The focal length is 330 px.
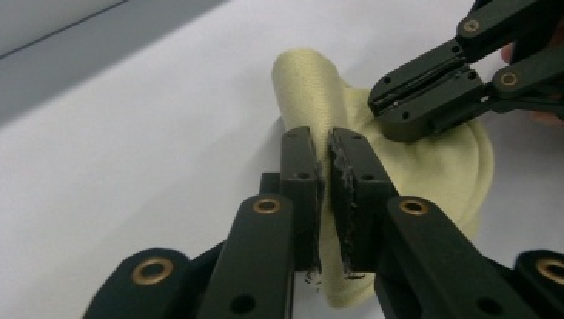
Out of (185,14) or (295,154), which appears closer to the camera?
(295,154)

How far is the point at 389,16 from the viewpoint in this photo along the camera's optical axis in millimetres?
218

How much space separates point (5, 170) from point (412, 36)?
0.222m

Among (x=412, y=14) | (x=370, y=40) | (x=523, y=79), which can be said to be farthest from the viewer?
(x=412, y=14)

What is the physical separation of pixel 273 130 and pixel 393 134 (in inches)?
2.21

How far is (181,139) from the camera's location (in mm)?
147

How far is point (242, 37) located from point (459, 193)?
0.132 m

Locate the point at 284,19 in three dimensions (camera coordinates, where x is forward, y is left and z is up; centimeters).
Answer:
(19.4, -0.2, 8.1)

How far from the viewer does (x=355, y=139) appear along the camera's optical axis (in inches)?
3.79

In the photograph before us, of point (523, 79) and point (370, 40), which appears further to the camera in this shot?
point (370, 40)

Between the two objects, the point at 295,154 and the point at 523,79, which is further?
the point at 523,79

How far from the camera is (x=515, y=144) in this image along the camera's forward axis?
0.190m

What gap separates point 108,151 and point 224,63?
0.227ft

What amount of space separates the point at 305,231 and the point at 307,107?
0.042m

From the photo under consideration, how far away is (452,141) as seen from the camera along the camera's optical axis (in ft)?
0.423

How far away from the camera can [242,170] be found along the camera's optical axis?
146 millimetres

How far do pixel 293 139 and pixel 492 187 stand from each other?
13.2 cm

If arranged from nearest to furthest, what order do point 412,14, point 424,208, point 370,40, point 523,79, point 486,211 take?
point 424,208, point 523,79, point 486,211, point 370,40, point 412,14

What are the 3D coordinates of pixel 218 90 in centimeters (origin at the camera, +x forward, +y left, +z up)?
(16.2, 3.1, 3.3)

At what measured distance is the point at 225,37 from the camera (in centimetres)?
17.8

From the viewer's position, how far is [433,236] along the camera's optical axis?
62mm

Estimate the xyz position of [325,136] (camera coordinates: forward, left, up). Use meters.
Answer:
(0.104, -0.014, 0.007)

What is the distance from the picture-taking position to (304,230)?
0.267ft
